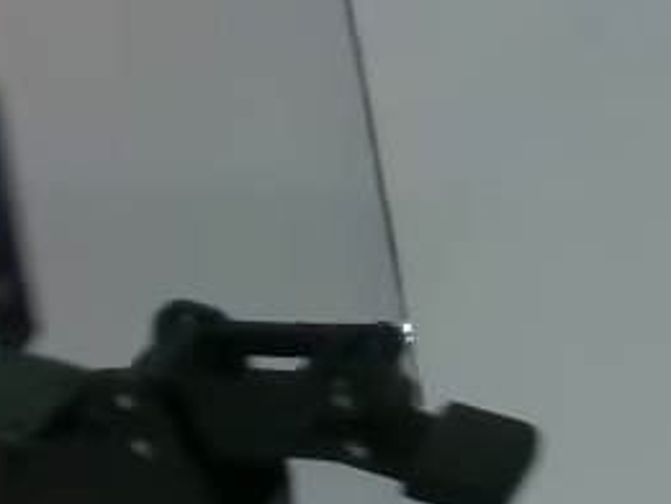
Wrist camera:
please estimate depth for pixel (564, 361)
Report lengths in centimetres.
It's about 123.4 centimetres away.
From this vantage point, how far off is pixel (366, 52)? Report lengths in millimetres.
About 1367 millimetres from the camera.
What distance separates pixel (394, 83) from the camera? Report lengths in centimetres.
Estimated at 134.9 centimetres.
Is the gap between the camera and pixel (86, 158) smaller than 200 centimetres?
yes
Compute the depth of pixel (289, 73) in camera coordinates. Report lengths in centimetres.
Estimated at 130.4 centimetres.
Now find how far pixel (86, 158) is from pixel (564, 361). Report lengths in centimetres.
Somewhere around 40.4 centimetres.
